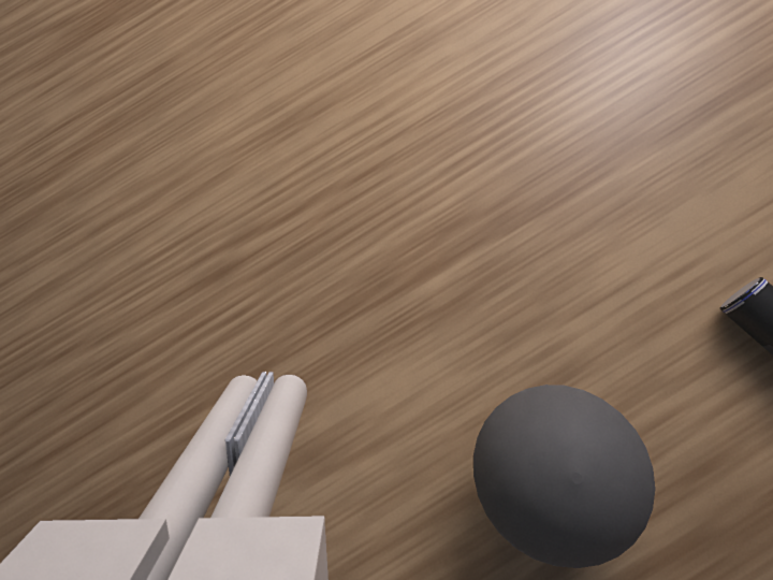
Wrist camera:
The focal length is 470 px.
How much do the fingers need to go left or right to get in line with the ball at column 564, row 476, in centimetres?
Right by 8.1 centimetres
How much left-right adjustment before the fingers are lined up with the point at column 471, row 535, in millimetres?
Right by 64 millimetres
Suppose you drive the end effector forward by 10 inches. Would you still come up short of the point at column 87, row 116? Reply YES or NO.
NO
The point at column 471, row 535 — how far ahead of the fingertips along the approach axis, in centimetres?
About 3.8 centimetres
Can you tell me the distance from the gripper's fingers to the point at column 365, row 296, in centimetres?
About 10.0 centimetres
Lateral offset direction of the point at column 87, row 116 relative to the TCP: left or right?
Left
